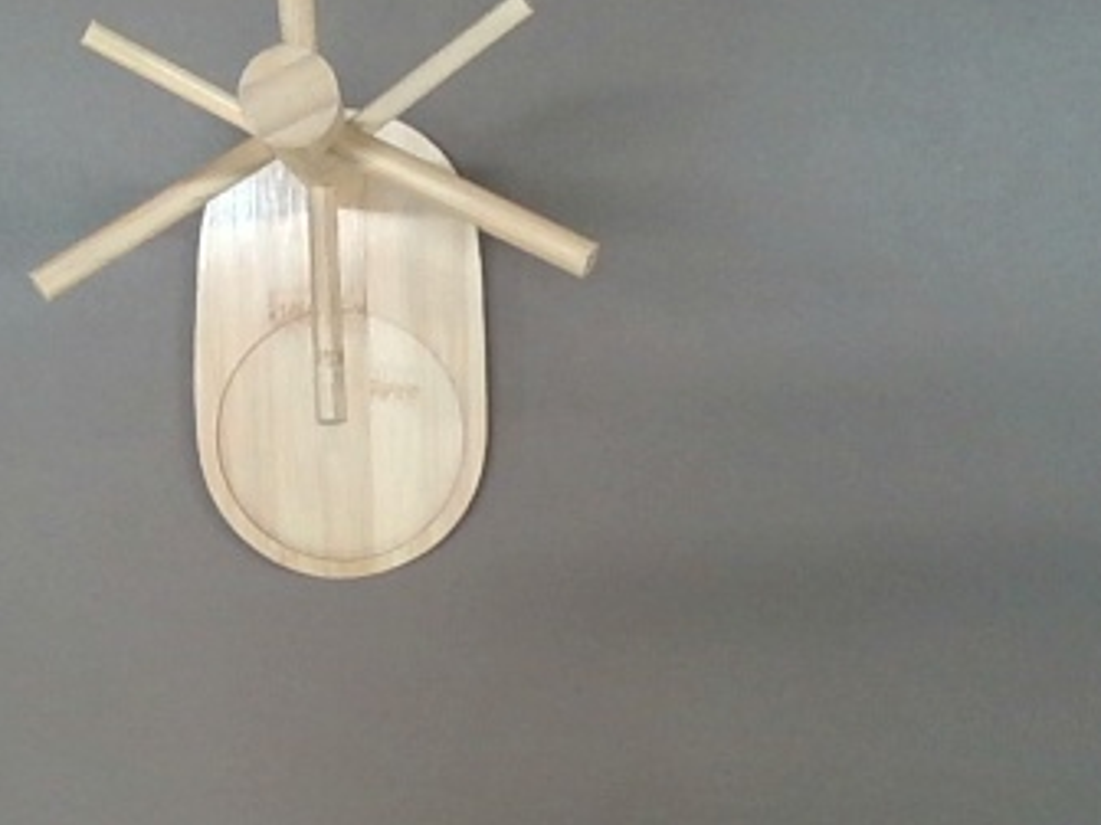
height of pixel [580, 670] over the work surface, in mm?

Around 0 mm

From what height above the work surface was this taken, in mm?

Around 608 mm

